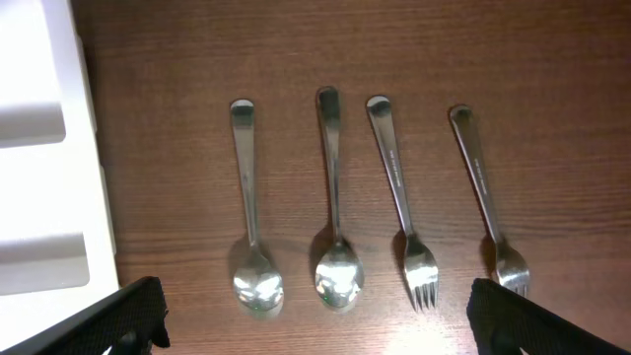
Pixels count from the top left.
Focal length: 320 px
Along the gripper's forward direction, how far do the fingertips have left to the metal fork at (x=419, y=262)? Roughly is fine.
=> The metal fork at (x=419, y=262): 0.15 m.
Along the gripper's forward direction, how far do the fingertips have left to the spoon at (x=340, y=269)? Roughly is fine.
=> The spoon at (x=340, y=269): 0.14 m.
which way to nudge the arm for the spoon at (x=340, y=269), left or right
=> From what I can see, right.
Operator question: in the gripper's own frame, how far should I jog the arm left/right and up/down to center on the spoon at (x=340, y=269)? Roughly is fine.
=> It's 0.02 m right and 0.11 m down in the gripper's frame.
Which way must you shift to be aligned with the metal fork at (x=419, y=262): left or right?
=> I'd say right.
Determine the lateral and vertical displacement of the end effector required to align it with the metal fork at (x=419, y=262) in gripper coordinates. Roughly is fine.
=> Move 0.09 m right and 0.11 m down.
